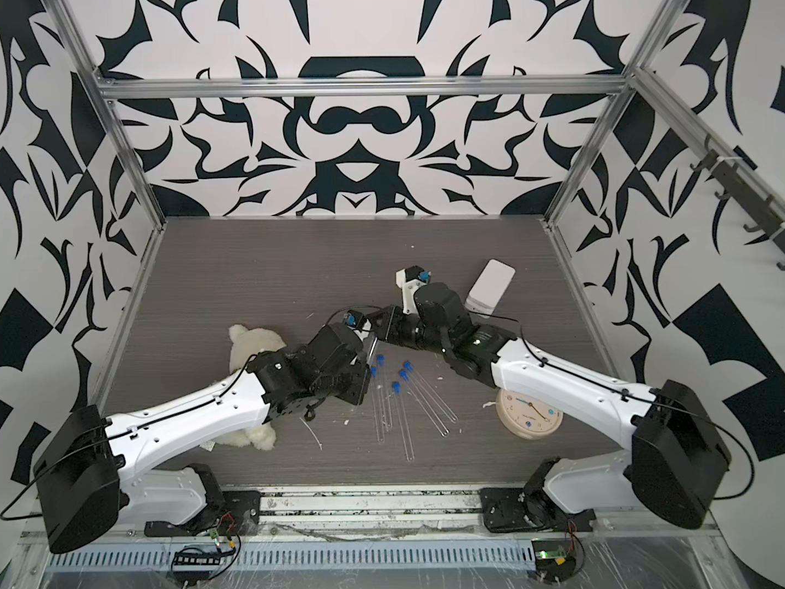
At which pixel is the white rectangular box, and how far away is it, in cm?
(494, 279), 103.6 cm
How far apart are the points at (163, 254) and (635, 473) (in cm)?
111.3
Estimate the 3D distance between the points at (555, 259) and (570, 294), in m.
0.123
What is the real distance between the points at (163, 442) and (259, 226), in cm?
86.0
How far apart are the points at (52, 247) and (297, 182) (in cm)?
60.4
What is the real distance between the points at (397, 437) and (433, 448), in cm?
7.5
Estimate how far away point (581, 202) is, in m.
1.149
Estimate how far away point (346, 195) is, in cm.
121.5
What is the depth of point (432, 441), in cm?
83.6
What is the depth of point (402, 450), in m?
0.827
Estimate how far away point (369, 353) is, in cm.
78.9
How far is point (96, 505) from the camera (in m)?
0.402
